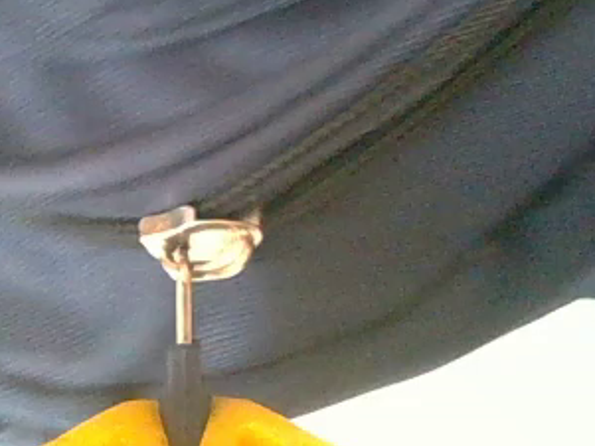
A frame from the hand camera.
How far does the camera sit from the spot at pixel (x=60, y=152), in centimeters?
about 12.0 centimeters
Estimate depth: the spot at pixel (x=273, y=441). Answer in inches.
about 3.2 inches
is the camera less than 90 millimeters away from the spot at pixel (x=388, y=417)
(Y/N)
N
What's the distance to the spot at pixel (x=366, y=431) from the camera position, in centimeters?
about 21.0 centimeters
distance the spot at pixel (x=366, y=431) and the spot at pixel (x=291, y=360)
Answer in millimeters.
about 67 millimeters
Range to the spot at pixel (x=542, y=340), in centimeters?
about 20.1 centimeters
